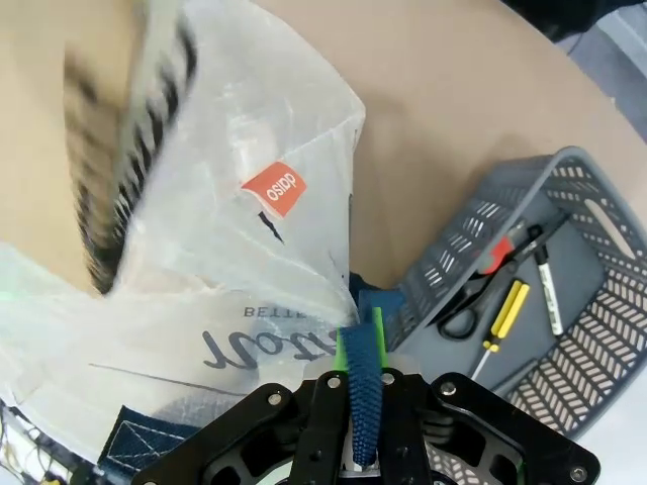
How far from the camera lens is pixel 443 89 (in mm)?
319

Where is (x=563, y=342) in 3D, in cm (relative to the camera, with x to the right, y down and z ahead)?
(28.3, 10.9, 36.1)

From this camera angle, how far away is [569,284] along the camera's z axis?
0.36m

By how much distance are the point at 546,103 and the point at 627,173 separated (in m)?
0.14

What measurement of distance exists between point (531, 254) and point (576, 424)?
0.596ft

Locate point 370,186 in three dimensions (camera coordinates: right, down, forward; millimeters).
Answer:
(44, -61, 346)

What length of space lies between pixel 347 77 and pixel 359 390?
0.30 meters

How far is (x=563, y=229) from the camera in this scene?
0.34 meters

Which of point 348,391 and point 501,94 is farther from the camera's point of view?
point 501,94

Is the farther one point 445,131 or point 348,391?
point 445,131

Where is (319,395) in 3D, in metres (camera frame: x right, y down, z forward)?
(-0.001, 0.040, 0.094)

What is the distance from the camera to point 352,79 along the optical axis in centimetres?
32.2

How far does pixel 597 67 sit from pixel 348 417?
5.229 ft

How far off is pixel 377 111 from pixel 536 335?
1.014 ft

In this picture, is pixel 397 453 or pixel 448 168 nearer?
pixel 397 453

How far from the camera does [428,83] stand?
319 millimetres

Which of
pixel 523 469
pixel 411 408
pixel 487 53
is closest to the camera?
pixel 523 469

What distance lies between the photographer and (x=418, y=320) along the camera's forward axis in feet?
0.79

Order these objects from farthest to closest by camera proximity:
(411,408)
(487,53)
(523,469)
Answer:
(487,53), (411,408), (523,469)

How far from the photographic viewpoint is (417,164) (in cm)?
33.8

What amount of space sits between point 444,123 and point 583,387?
0.30 m

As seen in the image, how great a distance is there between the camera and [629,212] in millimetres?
191

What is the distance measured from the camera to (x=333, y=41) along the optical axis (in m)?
0.31
